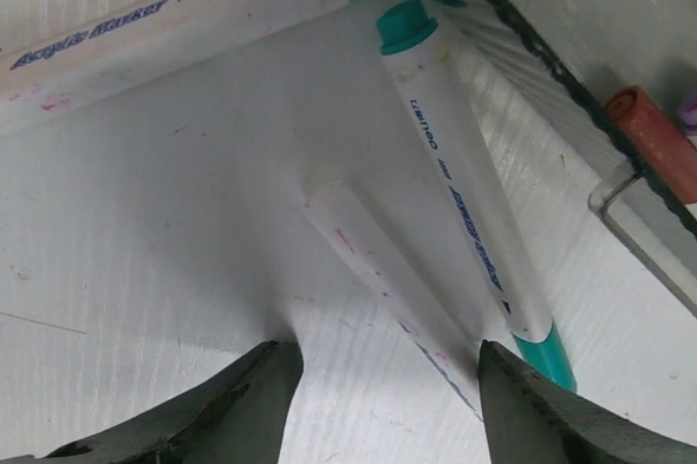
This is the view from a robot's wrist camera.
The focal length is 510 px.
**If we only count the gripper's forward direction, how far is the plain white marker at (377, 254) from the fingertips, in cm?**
I'd say 1.3 centimeters.

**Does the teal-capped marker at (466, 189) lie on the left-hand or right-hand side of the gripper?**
The teal-capped marker at (466, 189)? right.

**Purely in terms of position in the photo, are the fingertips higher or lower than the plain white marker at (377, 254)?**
In the photo, the fingertips appear lower than the plain white marker at (377, 254).

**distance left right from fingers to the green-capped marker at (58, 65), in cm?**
6.2 centimeters to the left, approximately.

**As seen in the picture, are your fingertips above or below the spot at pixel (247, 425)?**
In the picture, the fingertips are above the spot at pixel (247, 425).

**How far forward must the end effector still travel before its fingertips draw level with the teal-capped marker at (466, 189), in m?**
That'd be 0.014 meters.

